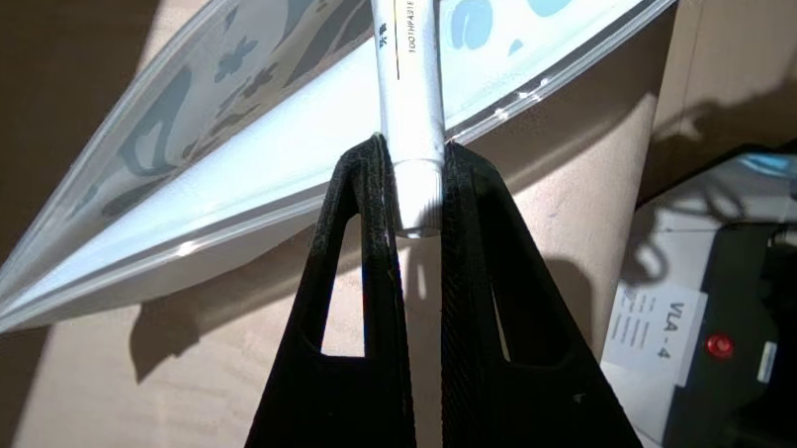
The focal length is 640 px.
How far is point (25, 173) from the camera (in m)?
0.285
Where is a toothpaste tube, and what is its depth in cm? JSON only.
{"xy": [406, 66], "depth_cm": 12.2}
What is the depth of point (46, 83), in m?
0.291
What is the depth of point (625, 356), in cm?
70.1
